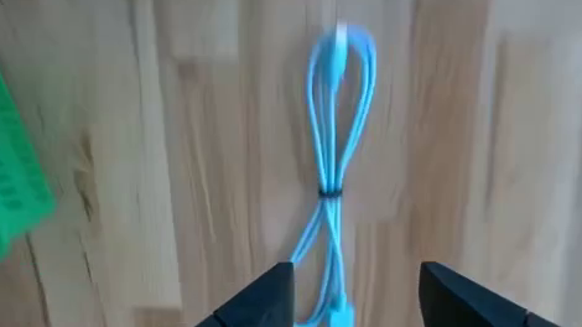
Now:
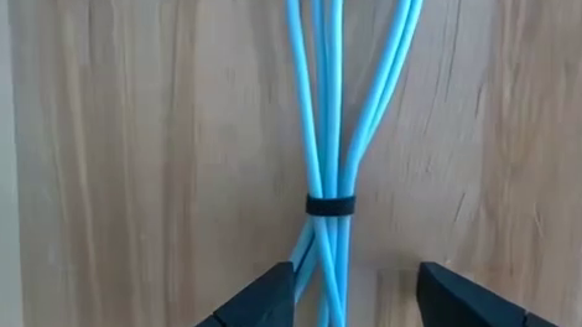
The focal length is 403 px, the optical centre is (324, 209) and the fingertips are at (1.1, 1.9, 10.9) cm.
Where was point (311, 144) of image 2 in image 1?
[320, 161]
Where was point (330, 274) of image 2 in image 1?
[330, 226]
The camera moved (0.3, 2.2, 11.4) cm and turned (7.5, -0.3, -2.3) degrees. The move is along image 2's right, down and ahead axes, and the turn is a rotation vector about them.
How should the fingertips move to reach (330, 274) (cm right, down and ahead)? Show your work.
In image 1: (330, 226)
Lens distortion: small
Without the rotation = (330, 226) rotated by (-7.5, 0.3, 2.3) degrees = (330, 280)
Disparity in y = 280 − 274 = 6 px, too small to triangulate
Depth by eye ≈ 10.7 cm
Right of the camera = (x − centre x) × depth ÷ focal length = (330 − 324) × 10.7 ÷ 403 = 0.2 cm
Down from the camera = (y − centre y) × depth ÷ focal length = (274 − 209) × 10.7 ÷ 403 = 1.7 cm
Offset = (right, down, depth) − fingertips = (0.2, 1.7, 10.7) − (1.1, 1.9, 10.9) = (-0.9, -0.2, -0.2) cm
Between the fingers? yes
